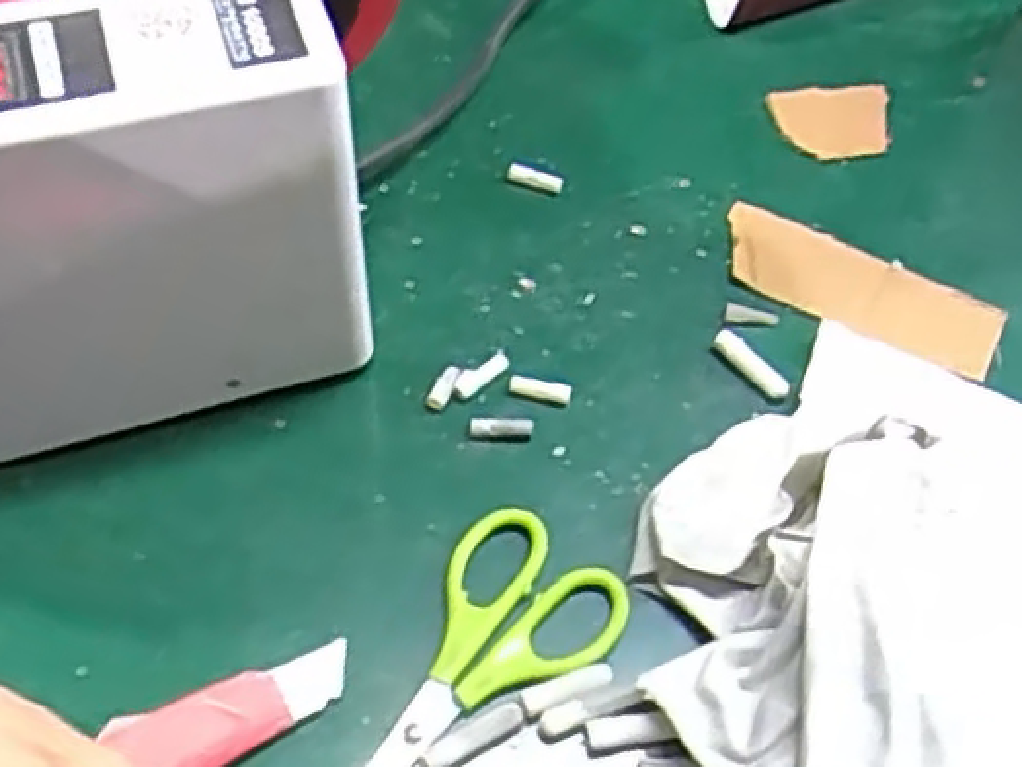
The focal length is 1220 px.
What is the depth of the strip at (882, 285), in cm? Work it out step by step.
Opposite edges: (729, 236), (999, 344)
Actual size ≈ 11.6 cm
Apparent size = √((999 − 729)² + (344 − 236)²) = 291 px
Distance = focal length × actual size / apparent size = 1220 × 11.6 / 291 = 48.6 cm
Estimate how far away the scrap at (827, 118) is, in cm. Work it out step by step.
Opposite edges: (765, 104), (889, 99)
Actual size ≈ 5.5 cm
Apparent size = √((889 − 765)² + (104 − 99)²) = 124 px
Distance = focal length × actual size / apparent size = 1220 × 5.5 / 124 = 54.1 cm
